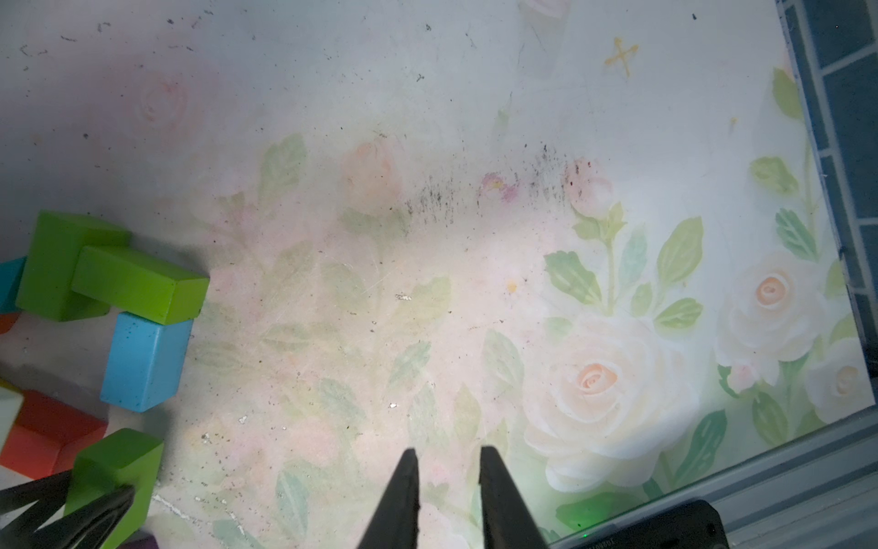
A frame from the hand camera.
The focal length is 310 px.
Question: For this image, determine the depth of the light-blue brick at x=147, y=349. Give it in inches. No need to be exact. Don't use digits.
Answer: eight inches

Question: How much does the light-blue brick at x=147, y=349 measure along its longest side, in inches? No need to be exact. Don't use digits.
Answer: two inches

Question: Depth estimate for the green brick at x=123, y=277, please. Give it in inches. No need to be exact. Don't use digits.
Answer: eight inches

